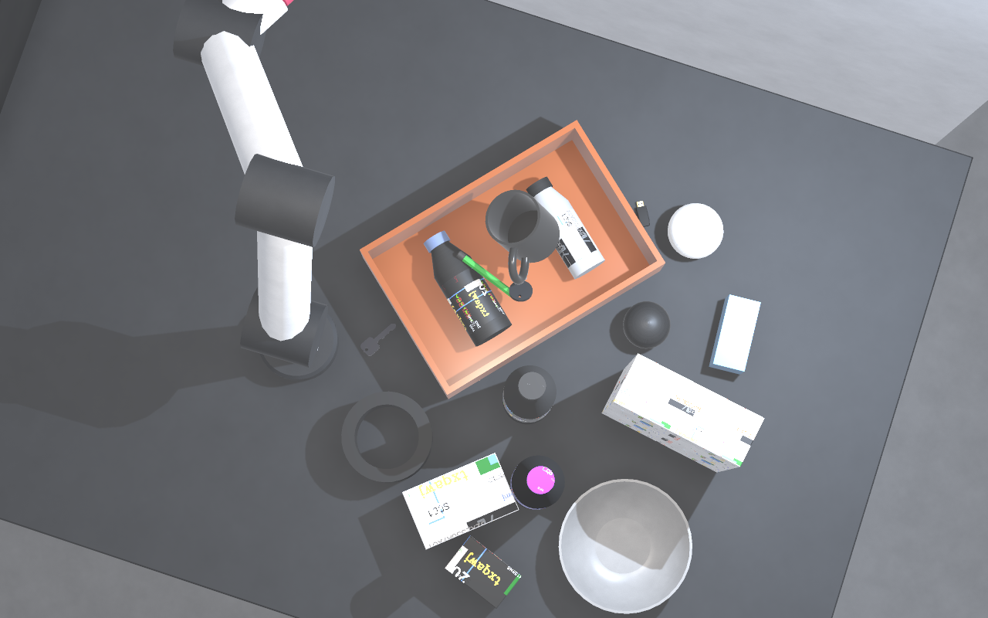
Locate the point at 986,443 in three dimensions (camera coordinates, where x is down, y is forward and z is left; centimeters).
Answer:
(21.9, 317.3, -80.0)

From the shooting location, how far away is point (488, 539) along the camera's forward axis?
2335mm

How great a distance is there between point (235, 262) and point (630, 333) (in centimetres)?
48.7

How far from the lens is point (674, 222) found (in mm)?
2328

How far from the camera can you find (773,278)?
237.3 cm

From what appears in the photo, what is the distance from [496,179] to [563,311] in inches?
7.06

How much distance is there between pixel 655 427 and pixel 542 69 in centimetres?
49.4

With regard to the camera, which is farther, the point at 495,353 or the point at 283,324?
the point at 495,353

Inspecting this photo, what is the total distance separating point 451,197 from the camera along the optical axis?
230.5 centimetres

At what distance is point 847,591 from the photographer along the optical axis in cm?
314.5

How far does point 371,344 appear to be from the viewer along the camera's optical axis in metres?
2.357

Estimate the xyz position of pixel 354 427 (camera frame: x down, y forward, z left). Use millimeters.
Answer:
(140, 2301, 164)

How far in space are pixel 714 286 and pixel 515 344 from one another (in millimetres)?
252

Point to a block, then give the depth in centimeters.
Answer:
[735, 334], 232.3 centimeters

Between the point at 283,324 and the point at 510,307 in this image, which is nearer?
the point at 283,324

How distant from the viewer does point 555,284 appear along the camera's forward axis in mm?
2367

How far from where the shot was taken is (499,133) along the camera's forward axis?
239.0cm
